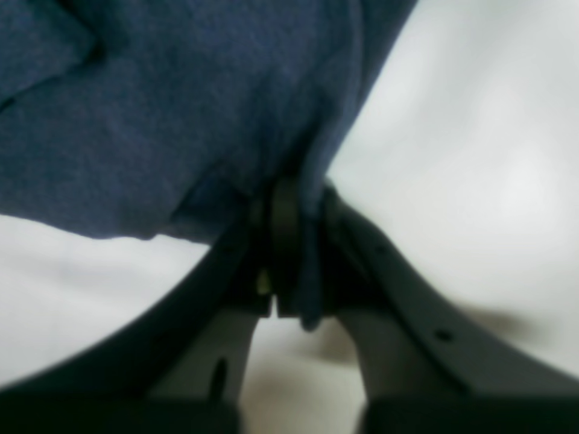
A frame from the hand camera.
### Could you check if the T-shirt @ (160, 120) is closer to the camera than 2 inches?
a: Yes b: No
b

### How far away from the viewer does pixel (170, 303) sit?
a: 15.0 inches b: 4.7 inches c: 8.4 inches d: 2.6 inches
d

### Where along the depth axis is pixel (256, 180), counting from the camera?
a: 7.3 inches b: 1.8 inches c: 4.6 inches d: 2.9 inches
c

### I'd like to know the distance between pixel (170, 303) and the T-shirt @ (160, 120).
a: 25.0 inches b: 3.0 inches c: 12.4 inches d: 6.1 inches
b

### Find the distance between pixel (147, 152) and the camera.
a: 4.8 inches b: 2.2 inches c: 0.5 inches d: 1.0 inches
a

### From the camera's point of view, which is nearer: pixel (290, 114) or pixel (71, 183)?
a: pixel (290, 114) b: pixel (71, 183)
a

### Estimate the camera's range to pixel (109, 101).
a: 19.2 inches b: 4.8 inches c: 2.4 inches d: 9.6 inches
b

